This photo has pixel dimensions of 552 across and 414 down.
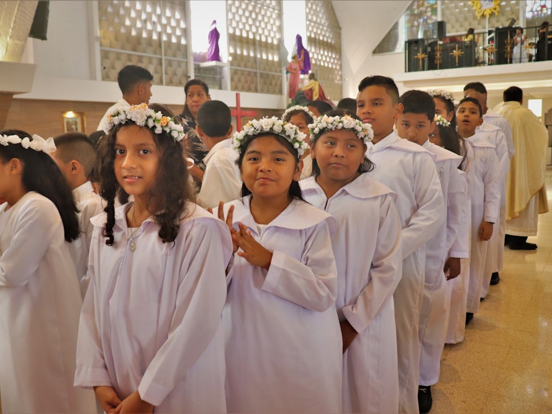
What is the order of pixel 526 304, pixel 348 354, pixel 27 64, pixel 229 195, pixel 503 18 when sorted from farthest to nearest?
pixel 503 18 > pixel 27 64 > pixel 526 304 > pixel 229 195 > pixel 348 354

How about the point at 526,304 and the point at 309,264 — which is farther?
the point at 526,304

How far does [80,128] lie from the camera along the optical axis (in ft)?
32.8

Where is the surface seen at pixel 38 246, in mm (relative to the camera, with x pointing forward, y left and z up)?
(2561, 1115, -183)

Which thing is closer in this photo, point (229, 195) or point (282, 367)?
point (282, 367)

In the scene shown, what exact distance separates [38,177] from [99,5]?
29.4ft

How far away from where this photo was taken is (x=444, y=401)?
346 centimetres

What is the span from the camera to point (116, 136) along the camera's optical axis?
79.4 inches

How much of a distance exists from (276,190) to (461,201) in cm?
205

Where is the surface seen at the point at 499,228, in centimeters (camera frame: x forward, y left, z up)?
(580, -237, -23)

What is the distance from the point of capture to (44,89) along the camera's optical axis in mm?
9111

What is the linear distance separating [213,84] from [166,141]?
12.4 m

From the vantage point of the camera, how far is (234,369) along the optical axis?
2.17m

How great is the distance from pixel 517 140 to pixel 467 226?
14.7 ft

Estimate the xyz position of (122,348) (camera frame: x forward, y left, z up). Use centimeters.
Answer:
(193, 54, -50)

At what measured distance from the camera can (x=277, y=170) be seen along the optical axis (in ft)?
7.13

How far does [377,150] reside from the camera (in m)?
3.28

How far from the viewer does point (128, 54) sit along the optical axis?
11.3 m

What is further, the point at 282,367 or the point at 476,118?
the point at 476,118

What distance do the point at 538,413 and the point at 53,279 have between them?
2839 millimetres

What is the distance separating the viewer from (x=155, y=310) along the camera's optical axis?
1.91 meters

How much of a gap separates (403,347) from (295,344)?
1.20 meters

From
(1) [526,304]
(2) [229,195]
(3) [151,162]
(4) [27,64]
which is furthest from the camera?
(4) [27,64]
